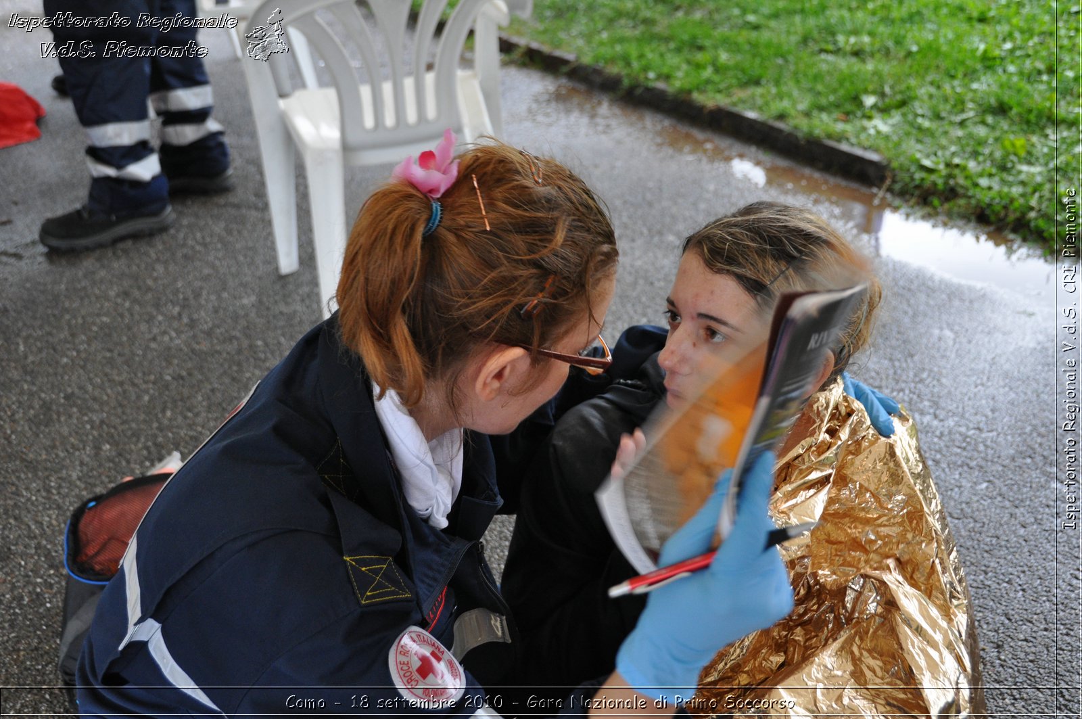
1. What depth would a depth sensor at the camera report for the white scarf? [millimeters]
946 millimeters
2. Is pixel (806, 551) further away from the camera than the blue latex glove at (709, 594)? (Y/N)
Y
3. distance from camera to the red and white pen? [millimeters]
790 millimeters
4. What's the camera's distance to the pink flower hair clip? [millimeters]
888 millimeters
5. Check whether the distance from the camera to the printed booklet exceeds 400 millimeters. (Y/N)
Y
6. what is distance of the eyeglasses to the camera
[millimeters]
956 millimeters
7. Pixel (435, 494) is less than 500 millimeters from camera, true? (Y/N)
N
